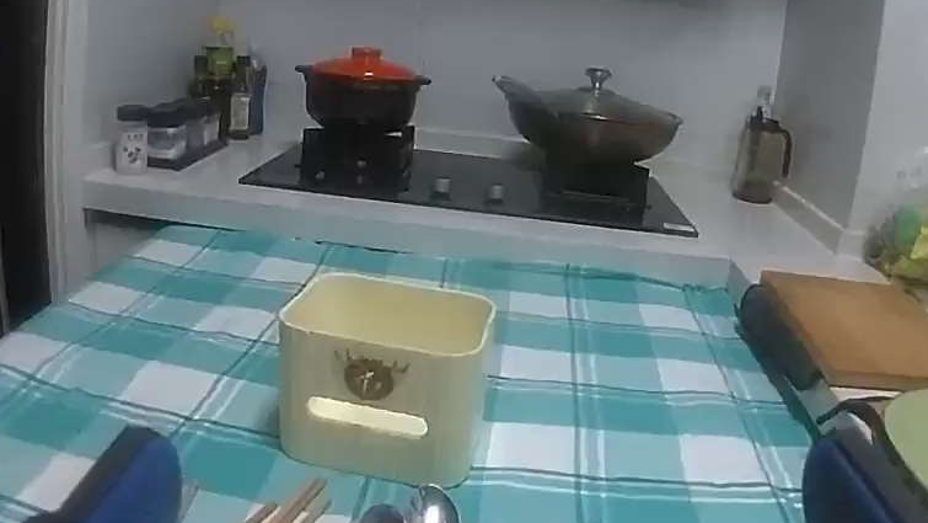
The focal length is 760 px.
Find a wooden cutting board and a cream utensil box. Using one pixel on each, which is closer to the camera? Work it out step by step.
Wooden cutting board: pixel (867, 336), depth ≈ 76.2 cm
Cream utensil box: pixel (381, 358), depth ≈ 54.9 cm
Depths: 54.9 < 76.2
Answer: cream utensil box
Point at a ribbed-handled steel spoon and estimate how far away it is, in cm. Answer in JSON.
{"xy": [429, 508], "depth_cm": 51.6}
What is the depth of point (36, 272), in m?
1.07
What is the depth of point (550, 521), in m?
0.55
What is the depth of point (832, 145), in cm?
125.5
